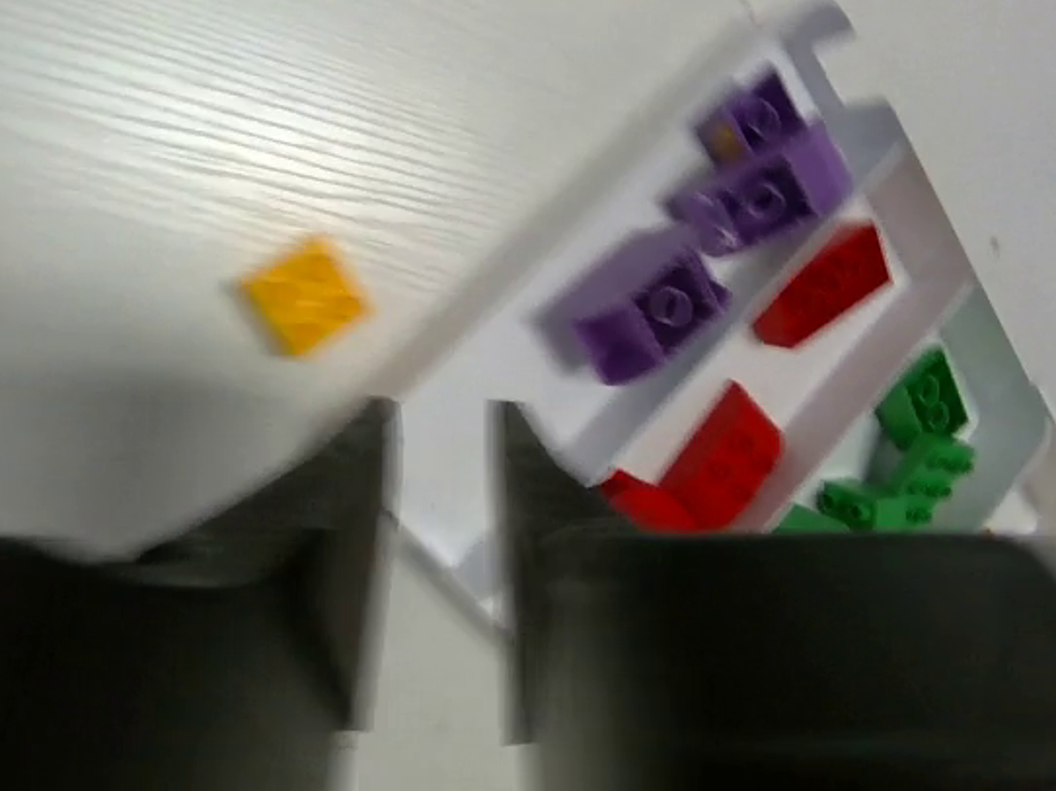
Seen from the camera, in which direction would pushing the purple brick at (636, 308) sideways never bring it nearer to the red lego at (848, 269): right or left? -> left
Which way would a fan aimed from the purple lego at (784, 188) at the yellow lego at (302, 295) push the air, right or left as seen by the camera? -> left
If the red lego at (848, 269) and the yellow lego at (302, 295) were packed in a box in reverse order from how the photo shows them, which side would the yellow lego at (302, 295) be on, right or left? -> right
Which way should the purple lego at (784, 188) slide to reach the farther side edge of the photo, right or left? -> left
